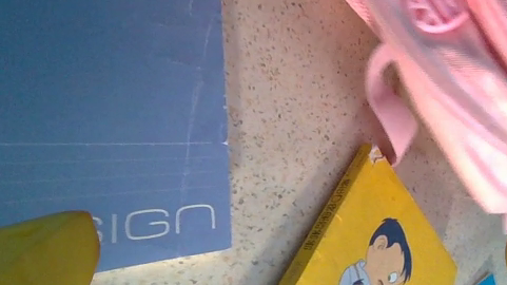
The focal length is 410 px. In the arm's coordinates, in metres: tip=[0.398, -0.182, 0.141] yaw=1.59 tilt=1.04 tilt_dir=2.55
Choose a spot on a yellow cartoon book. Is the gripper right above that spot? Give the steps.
Yellow cartoon book: at (368, 266)
Going straight down, the gripper lands at: (104, 226)
Offset right in the picture ≈ 0.172 m
Offset up in the picture ≈ -0.026 m
Picture right, in the arm's axes = (cos(yaw), sin(yaw)) = (cos(1.59), sin(1.59)) = (-0.019, 1.000)
Picture up, in the arm's axes = (-sin(yaw), cos(yaw)) = (-1.000, -0.019)
Move = offset right × picture right + offset up × picture up = 0.172 × (-0.019, 1.000) + (-0.026) × (-1.000, -0.019) = (0.023, 0.172) m
New position = tip + move = (0.398, -0.182) + (0.023, 0.172) = (0.421, -0.010) m
Length of the move = √(0.023² + 0.172²) = 0.174 m
Lined up (within 0.02 m)? 0.174 ≥ 0.02, so no
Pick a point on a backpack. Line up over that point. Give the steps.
Backpack: at (464, 23)
Going straight down, the gripper lands at: (104, 226)
Offset right in the picture ≈ 0.138 m
Offset up in the picture ≈ 0.106 m
Picture right, in the arm's axes = (cos(yaw), sin(yaw)) = (cos(1.59), sin(1.59)) = (-0.019, 1.000)
Picture up, in the arm's axes = (-sin(yaw), cos(yaw)) = (-1.000, -0.019)
Move = offset right × picture right + offset up × picture up = 0.138 × (-0.019, 1.000) + 0.106 × (-1.000, -0.019) = (-0.109, 0.136) m
New position = tip + move = (0.398, -0.182) + (-0.109, 0.136) = (0.289, -0.046) m
Length of the move = √((-0.109)² + 0.136²) = 0.174 m
Lined up before moving (within 0.02 m)? 0.174 ≥ 0.02, so no
